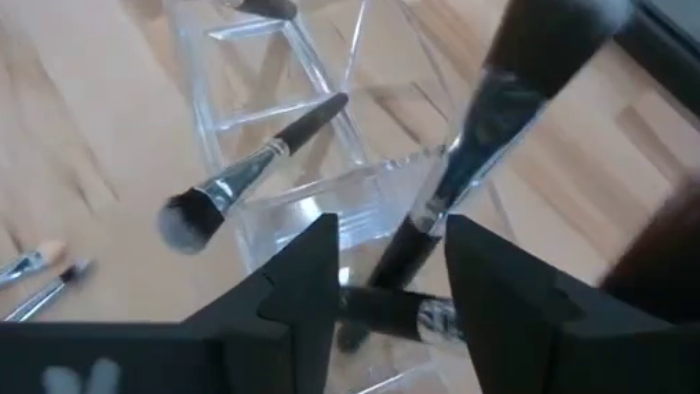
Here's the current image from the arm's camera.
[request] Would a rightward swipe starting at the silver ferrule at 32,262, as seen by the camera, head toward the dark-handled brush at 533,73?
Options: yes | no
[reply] yes
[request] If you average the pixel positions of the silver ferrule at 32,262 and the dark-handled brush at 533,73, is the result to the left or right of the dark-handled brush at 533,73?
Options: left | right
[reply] left
